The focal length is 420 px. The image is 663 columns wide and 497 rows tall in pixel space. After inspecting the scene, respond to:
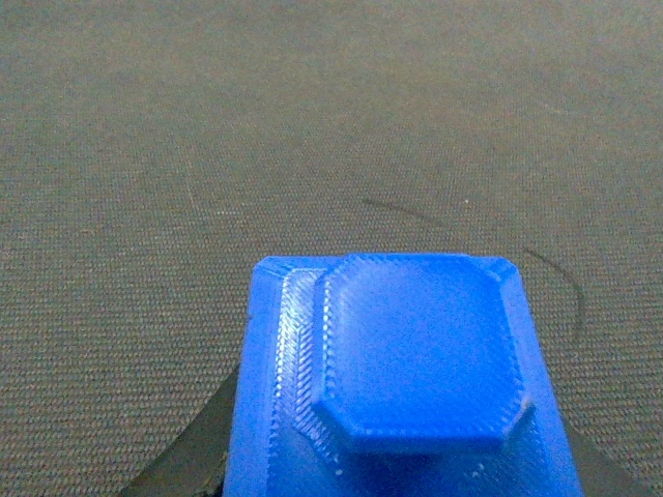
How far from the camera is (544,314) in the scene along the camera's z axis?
155mm

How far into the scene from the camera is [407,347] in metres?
0.061

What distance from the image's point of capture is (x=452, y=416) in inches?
2.15

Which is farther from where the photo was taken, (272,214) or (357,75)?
(357,75)

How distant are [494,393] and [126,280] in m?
0.145

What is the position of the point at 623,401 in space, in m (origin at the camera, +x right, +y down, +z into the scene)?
(0.092, 0.046, 0.136)

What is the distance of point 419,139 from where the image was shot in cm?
22.0

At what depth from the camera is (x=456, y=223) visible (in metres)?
0.182

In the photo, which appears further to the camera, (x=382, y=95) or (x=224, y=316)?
(x=382, y=95)

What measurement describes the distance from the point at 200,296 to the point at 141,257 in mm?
33

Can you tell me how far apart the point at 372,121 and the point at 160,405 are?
0.568 feet

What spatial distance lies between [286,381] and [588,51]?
0.339m

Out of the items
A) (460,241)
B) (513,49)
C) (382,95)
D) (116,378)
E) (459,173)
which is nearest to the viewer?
(116,378)

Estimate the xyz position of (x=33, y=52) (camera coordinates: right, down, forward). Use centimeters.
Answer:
(-19.7, -13.3, 26.8)

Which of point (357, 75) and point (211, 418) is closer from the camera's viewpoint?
point (211, 418)

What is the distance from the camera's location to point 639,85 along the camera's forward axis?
26.6cm

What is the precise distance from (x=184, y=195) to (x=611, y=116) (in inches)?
9.45

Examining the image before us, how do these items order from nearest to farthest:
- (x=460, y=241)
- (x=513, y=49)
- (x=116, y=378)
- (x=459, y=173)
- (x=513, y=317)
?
(x=513, y=317) → (x=116, y=378) → (x=460, y=241) → (x=459, y=173) → (x=513, y=49)

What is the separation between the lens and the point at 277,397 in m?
0.064

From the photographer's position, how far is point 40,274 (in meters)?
0.160

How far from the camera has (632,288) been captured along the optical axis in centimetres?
16.4

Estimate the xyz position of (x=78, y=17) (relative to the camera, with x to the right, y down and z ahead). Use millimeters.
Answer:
(-190, -176, 301)

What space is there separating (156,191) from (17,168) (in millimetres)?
71
